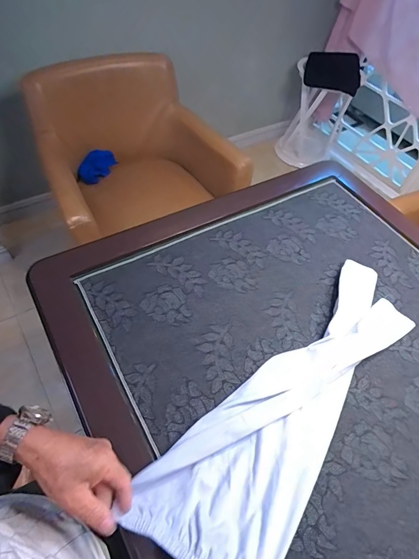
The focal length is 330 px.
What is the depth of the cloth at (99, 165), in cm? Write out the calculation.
Opposite edges: (108, 150), (83, 183)
True span ≈ 16.6 cm
Span in the image = √((108 - 83)² + (183 - 150)²) = 41 px
Distance from the camera = focal length × true span / span in the image = 330 × 16.6 / 41 = 133.6 cm
